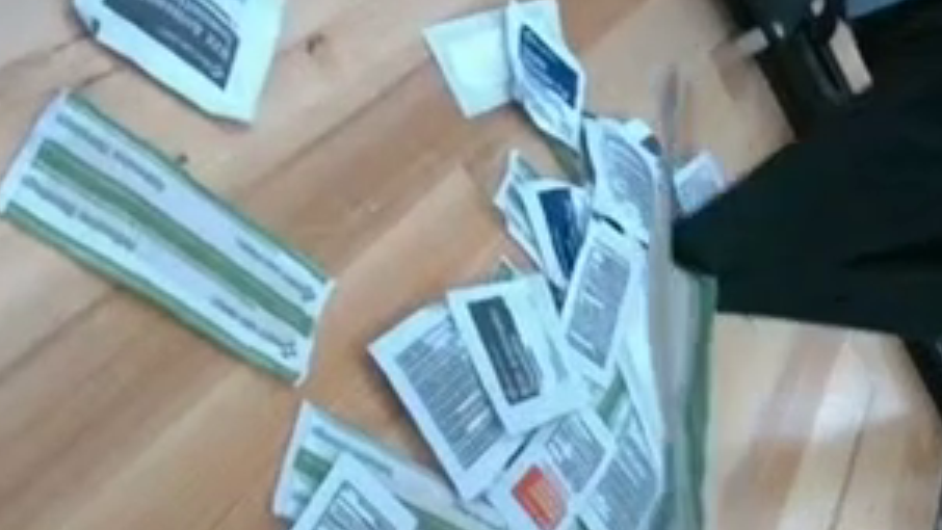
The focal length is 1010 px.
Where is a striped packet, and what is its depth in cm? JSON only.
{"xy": [95, 191], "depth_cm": 24.4}
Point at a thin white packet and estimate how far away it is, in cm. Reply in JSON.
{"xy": [179, 4], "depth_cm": 27.5}
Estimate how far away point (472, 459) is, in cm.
32.2
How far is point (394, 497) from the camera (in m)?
0.294
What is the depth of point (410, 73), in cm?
34.8
